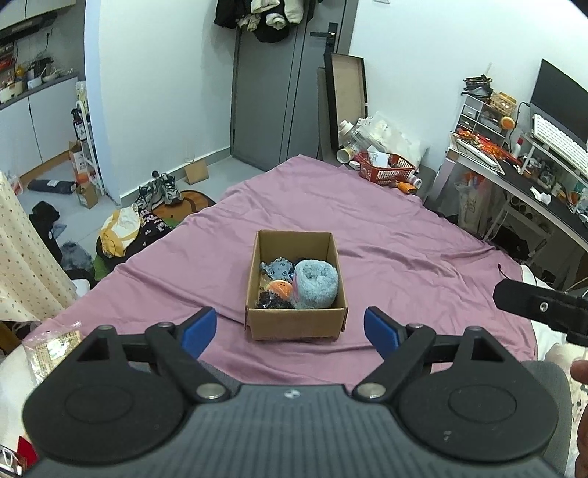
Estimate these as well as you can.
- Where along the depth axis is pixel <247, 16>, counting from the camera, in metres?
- Roughly 1.044m.
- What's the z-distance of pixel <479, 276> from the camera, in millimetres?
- Close to 612mm.
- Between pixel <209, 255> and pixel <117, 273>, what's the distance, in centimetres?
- Best guess: 21.4cm.
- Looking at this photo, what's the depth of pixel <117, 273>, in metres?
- Looks like 0.507m.
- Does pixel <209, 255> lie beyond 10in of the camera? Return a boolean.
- True
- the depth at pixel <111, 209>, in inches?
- Approximately 51.5in.
